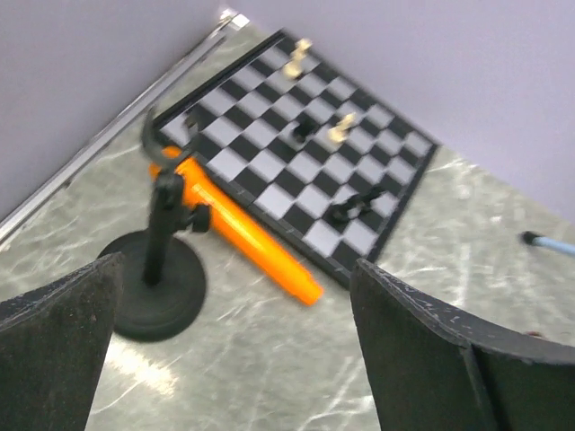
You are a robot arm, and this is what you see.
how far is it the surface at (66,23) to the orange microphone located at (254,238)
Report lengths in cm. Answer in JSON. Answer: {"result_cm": 26.9}
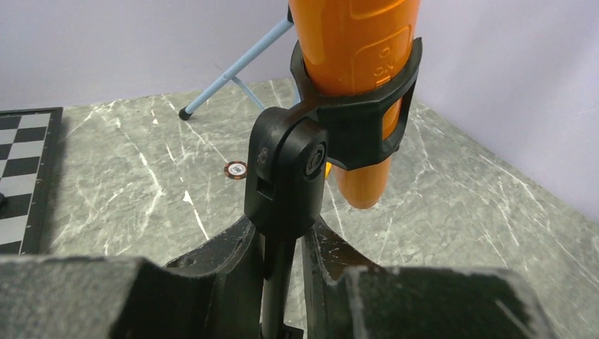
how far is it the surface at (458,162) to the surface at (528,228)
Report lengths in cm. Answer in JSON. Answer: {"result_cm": 16.3}
